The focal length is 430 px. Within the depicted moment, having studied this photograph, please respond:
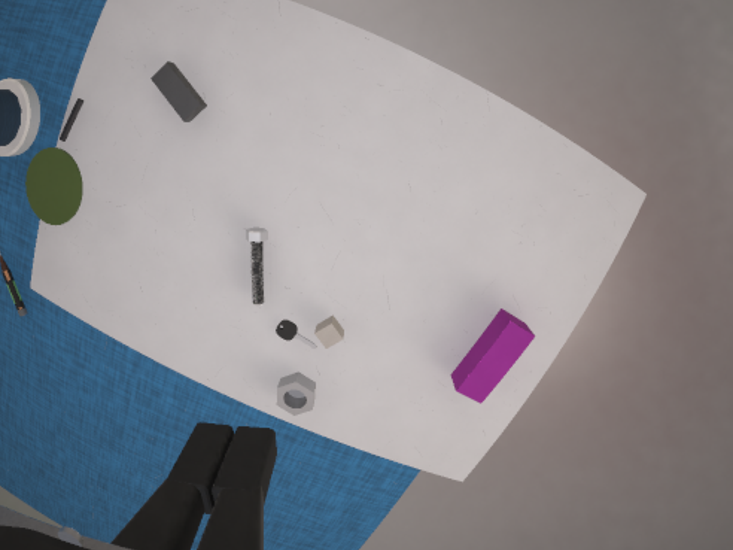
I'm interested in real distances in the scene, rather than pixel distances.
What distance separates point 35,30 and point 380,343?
1.717ft

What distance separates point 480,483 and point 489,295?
150.3cm

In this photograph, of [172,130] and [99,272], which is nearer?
[172,130]

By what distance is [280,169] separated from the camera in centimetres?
38.0

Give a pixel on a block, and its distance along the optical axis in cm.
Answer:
[329, 331], 40.8 cm

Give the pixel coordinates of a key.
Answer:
(291,333)

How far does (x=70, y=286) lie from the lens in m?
0.42

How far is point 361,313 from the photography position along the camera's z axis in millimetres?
424

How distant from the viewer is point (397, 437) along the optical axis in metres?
0.47

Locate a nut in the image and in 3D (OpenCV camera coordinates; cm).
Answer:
(292, 401), at (-7.9, 13.7, 44.7)

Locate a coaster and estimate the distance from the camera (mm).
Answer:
[54,185], 376 mm

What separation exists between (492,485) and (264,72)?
5.793 feet

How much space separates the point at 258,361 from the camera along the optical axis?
1.451 ft

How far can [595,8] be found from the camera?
1046 mm

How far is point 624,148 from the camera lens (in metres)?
1.19

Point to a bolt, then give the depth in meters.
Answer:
(256, 263), 0.394 meters

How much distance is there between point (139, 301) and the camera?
42.2 centimetres

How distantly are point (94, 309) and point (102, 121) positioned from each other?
0.693 ft

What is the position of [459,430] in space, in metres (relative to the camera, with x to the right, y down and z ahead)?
(0.108, 0.180, 0.471)

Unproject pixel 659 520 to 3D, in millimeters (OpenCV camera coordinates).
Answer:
(1676, 1417, 1792)
